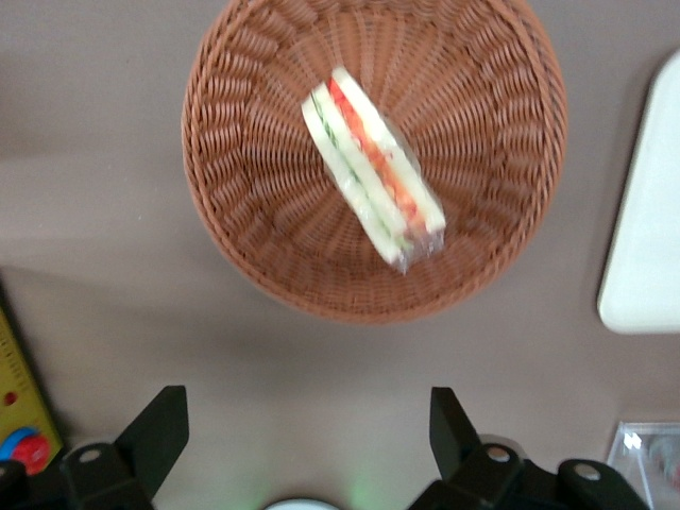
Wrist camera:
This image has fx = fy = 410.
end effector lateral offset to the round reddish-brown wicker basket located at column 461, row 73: 10.8cm right
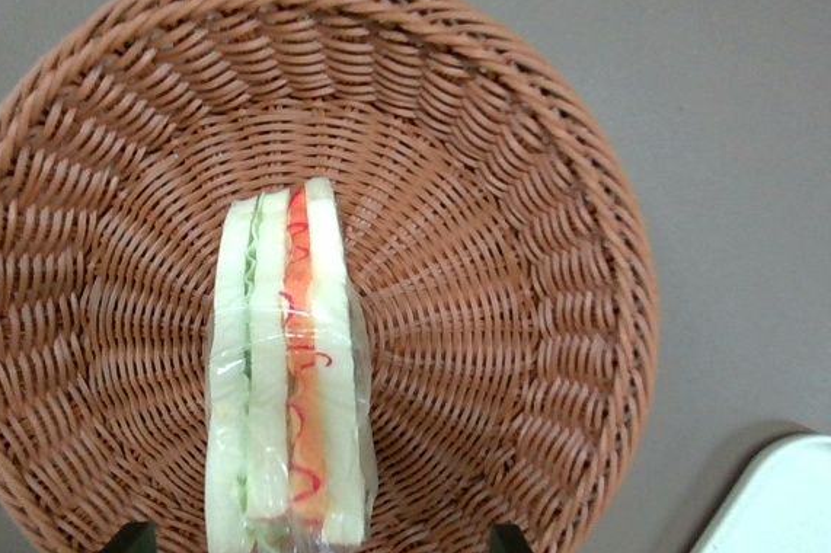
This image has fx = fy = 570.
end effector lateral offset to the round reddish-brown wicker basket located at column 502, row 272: 7.5cm right
